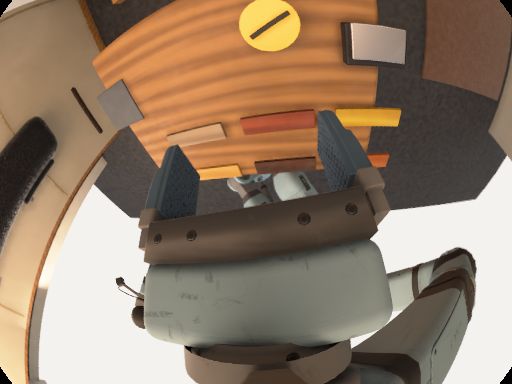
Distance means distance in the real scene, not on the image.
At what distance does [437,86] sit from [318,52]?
1465 mm

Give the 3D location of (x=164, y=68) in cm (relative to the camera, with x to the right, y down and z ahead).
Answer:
(-21.2, -28.6, 33.0)

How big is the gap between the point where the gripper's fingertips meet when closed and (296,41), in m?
0.309

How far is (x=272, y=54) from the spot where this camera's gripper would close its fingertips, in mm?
302

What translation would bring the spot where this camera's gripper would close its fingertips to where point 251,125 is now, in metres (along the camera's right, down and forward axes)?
(-0.007, -0.130, 0.310)

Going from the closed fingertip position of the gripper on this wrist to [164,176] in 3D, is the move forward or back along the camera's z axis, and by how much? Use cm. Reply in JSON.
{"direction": "back", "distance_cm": 2.4}

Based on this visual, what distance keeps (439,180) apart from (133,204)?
14.818 ft

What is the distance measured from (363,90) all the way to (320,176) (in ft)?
4.894

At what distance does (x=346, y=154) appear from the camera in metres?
0.082

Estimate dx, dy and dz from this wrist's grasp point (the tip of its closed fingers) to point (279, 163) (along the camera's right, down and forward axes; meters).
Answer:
(0.071, -0.050, 0.402)

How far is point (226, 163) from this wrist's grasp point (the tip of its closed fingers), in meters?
0.453

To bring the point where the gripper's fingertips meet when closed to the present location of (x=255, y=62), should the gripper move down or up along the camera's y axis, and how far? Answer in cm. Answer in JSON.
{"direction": "up", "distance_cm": 23.4}

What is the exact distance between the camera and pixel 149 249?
70 mm

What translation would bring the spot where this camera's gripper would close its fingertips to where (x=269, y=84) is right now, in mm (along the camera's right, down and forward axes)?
(33, -201, 231)

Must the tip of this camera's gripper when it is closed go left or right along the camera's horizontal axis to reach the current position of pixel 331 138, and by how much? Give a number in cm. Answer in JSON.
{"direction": "right", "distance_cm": 4.4}

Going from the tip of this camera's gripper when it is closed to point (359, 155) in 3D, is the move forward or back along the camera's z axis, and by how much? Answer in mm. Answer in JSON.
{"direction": "back", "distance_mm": 48}

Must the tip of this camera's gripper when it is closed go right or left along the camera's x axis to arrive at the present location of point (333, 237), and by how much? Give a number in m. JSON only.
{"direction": "right", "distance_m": 0.029}

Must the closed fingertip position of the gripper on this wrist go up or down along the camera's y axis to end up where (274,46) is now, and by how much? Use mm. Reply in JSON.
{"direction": "up", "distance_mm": 179}

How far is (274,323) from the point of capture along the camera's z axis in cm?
4.6

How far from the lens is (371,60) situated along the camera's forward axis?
0.816ft
